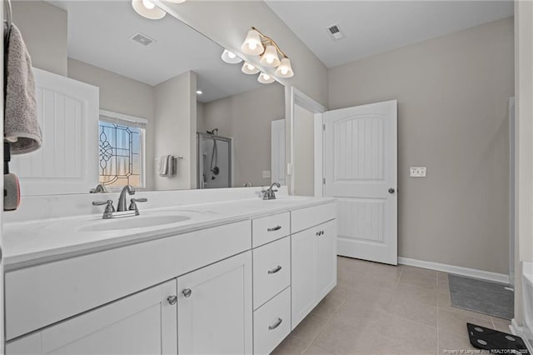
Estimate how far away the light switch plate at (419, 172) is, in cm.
288.9
